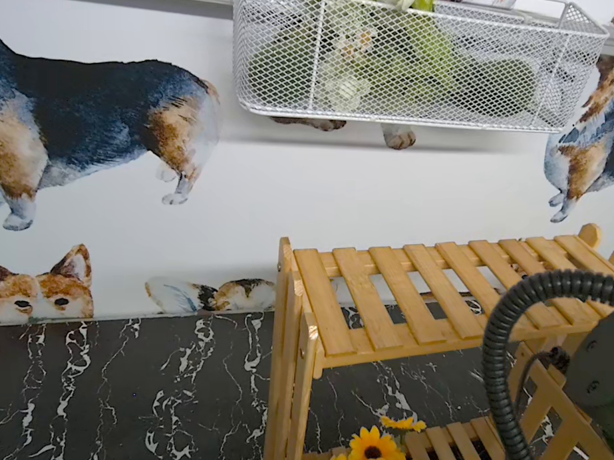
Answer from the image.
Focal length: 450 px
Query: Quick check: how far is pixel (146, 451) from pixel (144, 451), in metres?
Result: About 0.002 metres, straight-line.
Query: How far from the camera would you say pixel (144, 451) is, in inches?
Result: Its depth is about 19.6 inches.
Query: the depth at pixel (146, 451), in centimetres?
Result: It's about 49.7 centimetres away.
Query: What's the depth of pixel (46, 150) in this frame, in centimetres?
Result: Somewhere near 55.3 centimetres.
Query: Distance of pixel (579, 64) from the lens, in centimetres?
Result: Roughly 47.7 centimetres from the viewpoint.
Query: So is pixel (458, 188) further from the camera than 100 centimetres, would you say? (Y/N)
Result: N.
